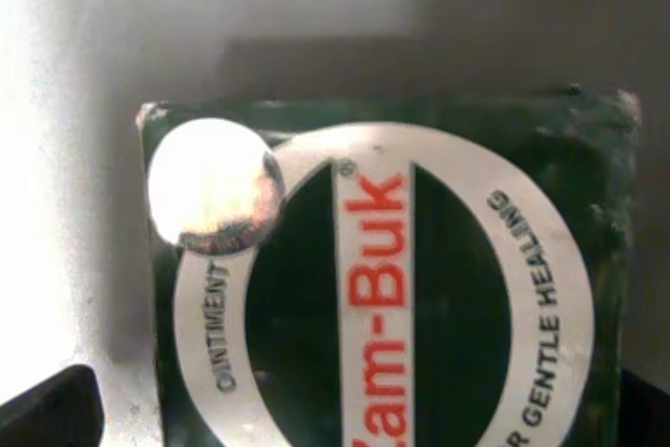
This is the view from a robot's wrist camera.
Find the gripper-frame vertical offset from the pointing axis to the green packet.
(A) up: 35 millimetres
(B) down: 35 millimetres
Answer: A
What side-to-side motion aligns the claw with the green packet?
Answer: Right: 8 millimetres
